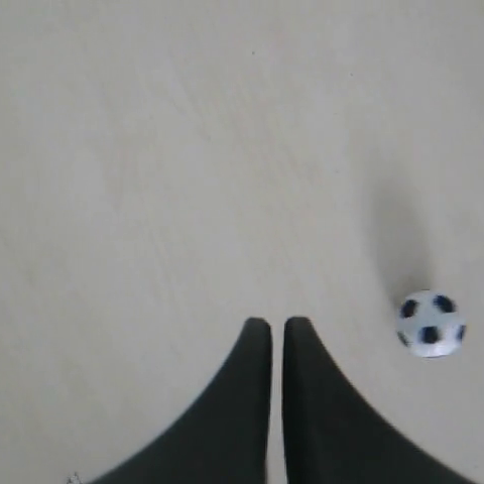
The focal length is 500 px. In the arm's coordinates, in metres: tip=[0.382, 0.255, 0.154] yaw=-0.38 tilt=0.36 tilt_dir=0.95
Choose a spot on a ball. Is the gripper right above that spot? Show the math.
Ball: pixel (432, 324)
Going straight down, the gripper lands at: (251, 275)
Error right in the picture ≈ 0.096 m
Error up in the picture ≈ -0.023 m
Picture right, in the arm's axes = (cos(yaw), sin(yaw)) = (cos(-0.38), sin(-0.38)) = (0.929, -0.371)
Picture up, in the arm's axes = (-sin(yaw), cos(yaw)) = (0.371, 0.929)
Move = error right · picture right + error up · picture up = 0.096 · (0.929, -0.371) + (-0.023) · (0.371, 0.929) = (0.081, -0.057) m
Target = tip + move = (0.382, 0.255) + (0.081, -0.057) = (0.463, 0.198) m
Length of the move = √(0.081² + (-0.057)²) = 0.099 m
Lined up (within 0.02 m)? 0.099 ≥ 0.02, so no
